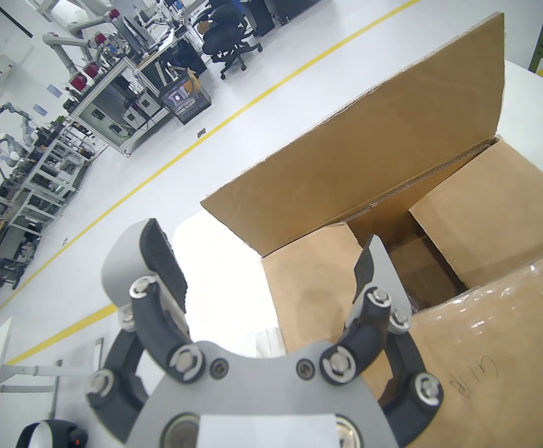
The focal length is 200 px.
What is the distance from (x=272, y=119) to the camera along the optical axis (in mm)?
1760

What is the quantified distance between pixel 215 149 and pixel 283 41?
174.2 centimetres

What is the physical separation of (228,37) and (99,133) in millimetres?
2185

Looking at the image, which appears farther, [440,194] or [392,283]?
[440,194]

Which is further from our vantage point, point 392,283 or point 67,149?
point 67,149

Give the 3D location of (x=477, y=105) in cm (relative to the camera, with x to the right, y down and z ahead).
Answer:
(19.4, -11.0, 16.5)

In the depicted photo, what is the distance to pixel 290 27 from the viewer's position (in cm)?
251.8

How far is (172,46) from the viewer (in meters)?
2.682

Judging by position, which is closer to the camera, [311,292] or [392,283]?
[392,283]

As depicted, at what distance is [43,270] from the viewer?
9.215ft

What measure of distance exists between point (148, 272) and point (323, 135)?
168 mm

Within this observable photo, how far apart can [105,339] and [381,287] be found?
6.964 feet

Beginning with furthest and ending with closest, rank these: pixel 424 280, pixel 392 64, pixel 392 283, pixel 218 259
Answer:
1. pixel 392 64
2. pixel 218 259
3. pixel 424 280
4. pixel 392 283

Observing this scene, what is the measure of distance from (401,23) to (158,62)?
8.350 ft

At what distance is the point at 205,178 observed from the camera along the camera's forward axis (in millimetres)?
1823

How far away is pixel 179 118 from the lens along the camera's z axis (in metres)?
2.505

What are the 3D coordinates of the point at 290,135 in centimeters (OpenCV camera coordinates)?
(20.2, -70.2, 155.7)

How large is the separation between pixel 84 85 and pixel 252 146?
2.756m

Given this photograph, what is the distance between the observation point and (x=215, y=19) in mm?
2282

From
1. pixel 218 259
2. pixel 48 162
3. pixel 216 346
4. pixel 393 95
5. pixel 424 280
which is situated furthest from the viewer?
pixel 48 162

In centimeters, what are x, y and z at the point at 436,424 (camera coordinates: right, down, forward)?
(13.2, 15.3, 13.6)

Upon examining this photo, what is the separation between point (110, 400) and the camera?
0.195ft

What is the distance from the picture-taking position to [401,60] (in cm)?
137.8
